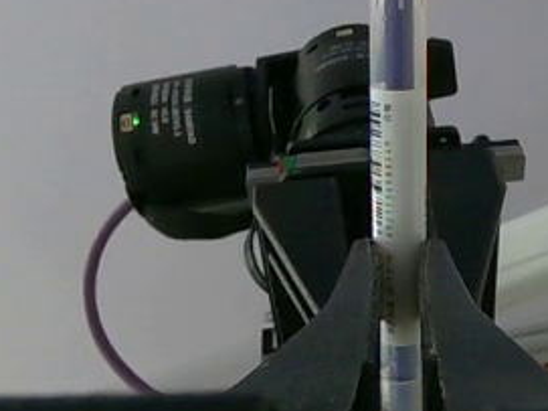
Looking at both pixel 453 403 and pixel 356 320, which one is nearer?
pixel 453 403

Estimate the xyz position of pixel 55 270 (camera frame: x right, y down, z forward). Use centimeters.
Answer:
(-21.6, 6.4, 86.1)

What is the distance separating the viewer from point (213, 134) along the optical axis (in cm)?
31.4

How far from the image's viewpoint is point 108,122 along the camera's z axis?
801 mm

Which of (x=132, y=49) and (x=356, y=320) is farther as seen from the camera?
(x=132, y=49)

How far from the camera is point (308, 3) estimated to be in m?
0.738

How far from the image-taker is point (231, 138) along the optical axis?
0.312 m

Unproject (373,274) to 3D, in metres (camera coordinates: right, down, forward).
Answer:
(0.015, 0.011, 0.123)

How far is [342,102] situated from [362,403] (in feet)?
0.682

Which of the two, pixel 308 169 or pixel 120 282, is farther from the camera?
pixel 120 282

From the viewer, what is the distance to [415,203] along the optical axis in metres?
0.137

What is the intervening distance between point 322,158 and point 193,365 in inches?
27.40

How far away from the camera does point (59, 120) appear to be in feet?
2.645

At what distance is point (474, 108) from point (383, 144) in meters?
0.649

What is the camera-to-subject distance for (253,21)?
2.462ft

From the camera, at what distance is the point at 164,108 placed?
321 mm

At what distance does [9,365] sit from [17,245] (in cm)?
13.7
